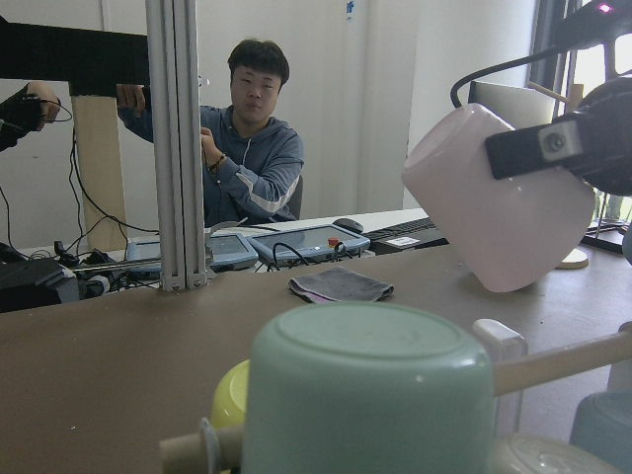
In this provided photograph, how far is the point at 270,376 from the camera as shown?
0.10 metres

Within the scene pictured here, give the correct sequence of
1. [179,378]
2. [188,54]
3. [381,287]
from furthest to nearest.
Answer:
1. [381,287]
2. [188,54]
3. [179,378]

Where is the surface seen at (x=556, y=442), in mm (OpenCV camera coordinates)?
(94, 80, 180)

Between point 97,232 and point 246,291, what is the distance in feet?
2.18

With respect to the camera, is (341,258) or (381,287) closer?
(381,287)

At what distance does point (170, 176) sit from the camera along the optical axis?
65.8 cm

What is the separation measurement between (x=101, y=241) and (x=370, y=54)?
189.0 cm

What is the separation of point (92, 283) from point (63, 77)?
517 millimetres

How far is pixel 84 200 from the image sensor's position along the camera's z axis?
116.9 cm

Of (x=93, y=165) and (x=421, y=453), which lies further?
(x=93, y=165)

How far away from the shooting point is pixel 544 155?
0.23 m

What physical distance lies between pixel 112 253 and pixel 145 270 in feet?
0.86

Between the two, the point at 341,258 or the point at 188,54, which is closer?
the point at 188,54

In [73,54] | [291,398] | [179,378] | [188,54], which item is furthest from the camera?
[73,54]

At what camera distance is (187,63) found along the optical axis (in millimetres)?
633

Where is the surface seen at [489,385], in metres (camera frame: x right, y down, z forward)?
(0.051, 0.043, 0.136)

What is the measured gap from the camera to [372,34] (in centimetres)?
249.6

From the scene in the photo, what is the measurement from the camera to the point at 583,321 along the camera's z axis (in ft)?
2.16

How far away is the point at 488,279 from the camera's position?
0.26 m

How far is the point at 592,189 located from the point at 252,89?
4.527 ft

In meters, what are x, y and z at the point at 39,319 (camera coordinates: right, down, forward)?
(-0.366, 0.106, 0.606)

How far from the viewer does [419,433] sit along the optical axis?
0.10 meters

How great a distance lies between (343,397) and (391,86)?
8.376 ft
